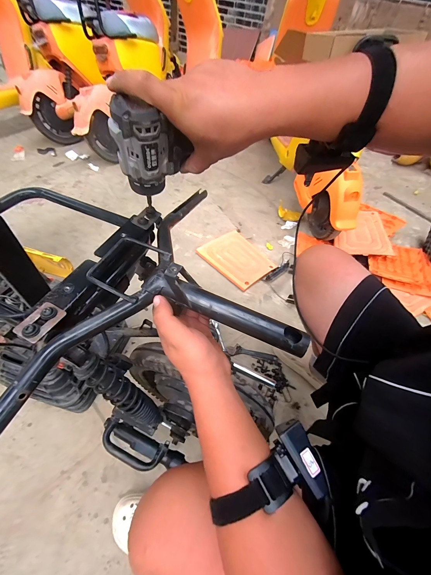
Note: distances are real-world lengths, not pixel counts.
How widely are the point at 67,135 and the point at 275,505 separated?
2258 mm

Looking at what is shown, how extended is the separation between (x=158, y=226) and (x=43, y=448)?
0.794 m

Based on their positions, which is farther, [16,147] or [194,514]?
[16,147]

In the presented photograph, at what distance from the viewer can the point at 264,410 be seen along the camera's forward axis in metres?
0.493

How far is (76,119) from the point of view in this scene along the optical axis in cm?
142.0

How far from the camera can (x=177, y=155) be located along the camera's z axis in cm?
30.3

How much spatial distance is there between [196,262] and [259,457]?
1006mm

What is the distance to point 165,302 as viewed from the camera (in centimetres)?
28.3

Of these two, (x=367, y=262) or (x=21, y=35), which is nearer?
(x=367, y=262)

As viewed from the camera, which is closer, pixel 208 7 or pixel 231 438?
pixel 231 438

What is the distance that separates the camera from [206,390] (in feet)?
0.884

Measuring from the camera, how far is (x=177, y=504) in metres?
0.272

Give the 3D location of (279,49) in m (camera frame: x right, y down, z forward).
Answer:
(0.302, -1.131, 1.163)

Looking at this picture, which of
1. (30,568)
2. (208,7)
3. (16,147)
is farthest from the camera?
(16,147)

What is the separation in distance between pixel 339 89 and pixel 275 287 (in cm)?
93.6

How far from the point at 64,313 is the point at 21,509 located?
0.779m

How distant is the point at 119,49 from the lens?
1340 millimetres

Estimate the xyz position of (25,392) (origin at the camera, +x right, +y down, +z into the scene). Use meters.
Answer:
(-0.188, 0.104, 0.242)

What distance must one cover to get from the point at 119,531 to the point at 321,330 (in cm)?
68.0

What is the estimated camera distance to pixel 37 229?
123.6cm

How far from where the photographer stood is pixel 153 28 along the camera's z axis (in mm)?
1377

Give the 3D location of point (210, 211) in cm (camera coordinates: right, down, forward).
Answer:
(-2.7, -45.0, 144.5)

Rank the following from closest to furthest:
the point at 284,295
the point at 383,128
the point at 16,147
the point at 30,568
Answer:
the point at 383,128, the point at 30,568, the point at 284,295, the point at 16,147
